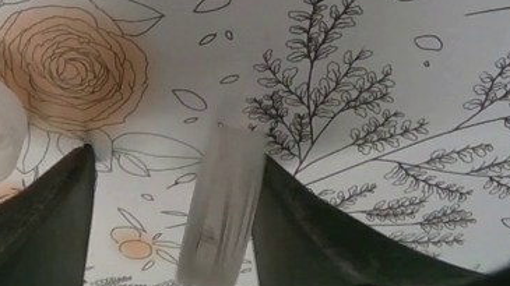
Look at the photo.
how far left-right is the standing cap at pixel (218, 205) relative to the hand 1.2 cm to the right
